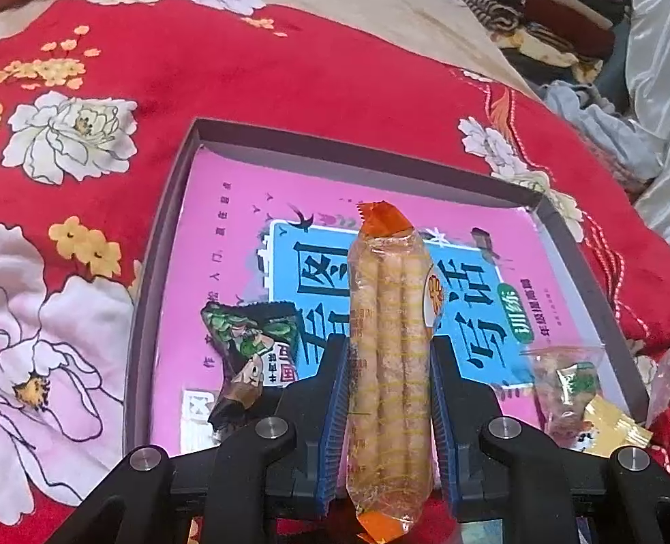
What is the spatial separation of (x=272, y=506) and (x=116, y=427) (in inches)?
5.13

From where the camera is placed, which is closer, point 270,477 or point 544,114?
point 270,477

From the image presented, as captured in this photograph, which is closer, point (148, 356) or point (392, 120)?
point (148, 356)

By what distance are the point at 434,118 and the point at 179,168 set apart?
0.997ft

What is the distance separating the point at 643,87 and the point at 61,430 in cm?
203.8

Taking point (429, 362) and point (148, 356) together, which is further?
point (148, 356)

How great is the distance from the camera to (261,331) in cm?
18.3

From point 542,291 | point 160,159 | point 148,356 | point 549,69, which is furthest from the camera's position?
point 549,69

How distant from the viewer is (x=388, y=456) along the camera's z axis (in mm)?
107

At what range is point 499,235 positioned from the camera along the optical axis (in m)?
0.325

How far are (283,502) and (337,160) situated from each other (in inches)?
10.40

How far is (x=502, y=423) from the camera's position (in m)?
0.079

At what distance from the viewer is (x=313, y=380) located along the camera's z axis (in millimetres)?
102

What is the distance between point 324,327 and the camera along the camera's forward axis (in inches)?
9.05

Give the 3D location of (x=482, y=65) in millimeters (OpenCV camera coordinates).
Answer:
(275, -397, 701)

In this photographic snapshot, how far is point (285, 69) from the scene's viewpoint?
402mm

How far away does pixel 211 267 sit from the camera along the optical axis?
0.229 metres

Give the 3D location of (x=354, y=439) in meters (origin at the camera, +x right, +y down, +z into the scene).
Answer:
(0.004, 0.047, 0.112)

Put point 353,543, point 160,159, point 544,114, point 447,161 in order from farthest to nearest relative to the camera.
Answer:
point 544,114 → point 447,161 → point 160,159 → point 353,543

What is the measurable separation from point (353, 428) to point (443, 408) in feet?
0.108

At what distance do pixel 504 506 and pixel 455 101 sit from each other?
1.680ft

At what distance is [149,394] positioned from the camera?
17.4cm

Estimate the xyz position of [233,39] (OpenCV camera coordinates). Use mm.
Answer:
(-120, -251, 405)
